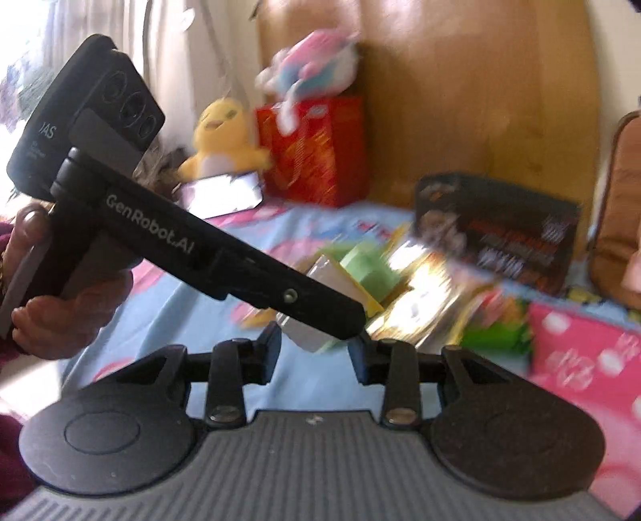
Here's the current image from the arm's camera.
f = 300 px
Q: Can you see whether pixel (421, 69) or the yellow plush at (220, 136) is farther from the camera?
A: The yellow plush at (220, 136).
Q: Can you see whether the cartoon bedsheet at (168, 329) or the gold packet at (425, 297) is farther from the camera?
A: The cartoon bedsheet.
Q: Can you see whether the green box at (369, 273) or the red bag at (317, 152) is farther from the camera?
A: The red bag.
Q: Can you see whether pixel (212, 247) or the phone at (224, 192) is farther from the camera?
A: The phone at (224, 192).
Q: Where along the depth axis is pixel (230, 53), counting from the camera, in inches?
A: About 27in.
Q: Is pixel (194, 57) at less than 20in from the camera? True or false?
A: False.
